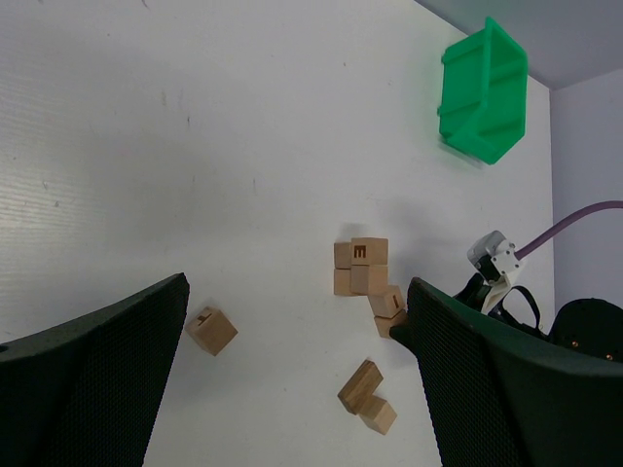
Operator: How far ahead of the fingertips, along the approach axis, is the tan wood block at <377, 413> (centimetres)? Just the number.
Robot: 4.3
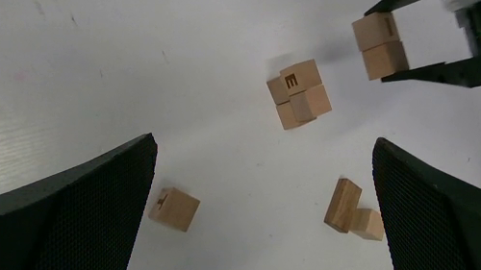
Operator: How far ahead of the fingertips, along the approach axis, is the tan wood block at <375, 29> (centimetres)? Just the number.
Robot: 19.2
